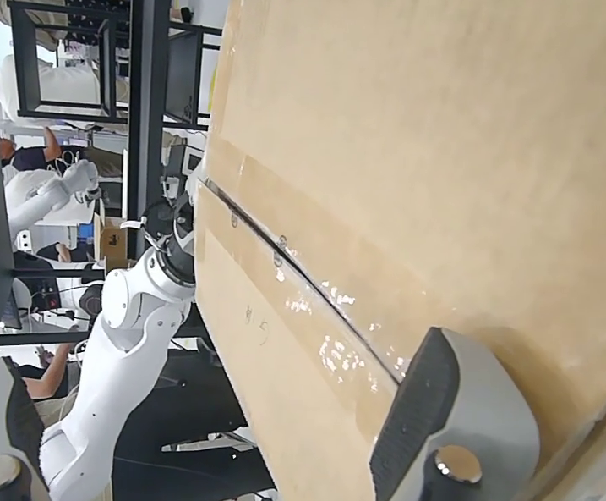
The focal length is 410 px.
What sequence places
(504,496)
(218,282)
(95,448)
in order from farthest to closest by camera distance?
(95,448) → (218,282) → (504,496)

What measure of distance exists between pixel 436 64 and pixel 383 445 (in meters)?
0.102

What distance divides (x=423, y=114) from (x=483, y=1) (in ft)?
0.096

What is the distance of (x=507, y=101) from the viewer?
4.11 inches

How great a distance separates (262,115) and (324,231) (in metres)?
0.085

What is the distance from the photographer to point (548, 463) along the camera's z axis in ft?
0.290

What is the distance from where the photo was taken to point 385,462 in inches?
3.48

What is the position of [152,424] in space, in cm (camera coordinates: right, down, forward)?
(-33.1, 38.7, 82.2)

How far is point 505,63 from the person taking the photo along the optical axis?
0.106 meters

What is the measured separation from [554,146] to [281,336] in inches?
5.67

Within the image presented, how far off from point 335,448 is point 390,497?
8.7cm

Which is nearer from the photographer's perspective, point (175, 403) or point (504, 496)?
point (504, 496)

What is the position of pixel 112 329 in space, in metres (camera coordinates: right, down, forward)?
(-0.237, 0.100, 0.473)

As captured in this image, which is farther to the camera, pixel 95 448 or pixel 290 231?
pixel 95 448

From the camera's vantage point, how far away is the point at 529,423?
0.267 feet

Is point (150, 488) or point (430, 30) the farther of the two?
point (150, 488)

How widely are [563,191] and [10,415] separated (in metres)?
0.129

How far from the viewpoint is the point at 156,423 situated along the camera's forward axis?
830 millimetres

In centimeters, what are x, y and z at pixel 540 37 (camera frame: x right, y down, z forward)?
(5.2, -4.6, 10.1)

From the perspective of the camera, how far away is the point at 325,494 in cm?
16.7

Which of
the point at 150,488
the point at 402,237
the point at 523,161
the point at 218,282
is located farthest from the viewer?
the point at 150,488

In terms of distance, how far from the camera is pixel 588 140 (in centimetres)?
8.8

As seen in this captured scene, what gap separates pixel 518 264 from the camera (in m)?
0.098
